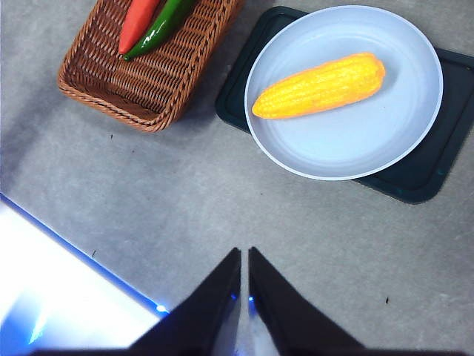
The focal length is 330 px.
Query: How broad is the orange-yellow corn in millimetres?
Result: 44
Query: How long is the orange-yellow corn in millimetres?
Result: 137
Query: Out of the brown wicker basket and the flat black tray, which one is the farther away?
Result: brown wicker basket
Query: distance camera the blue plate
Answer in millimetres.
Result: 353
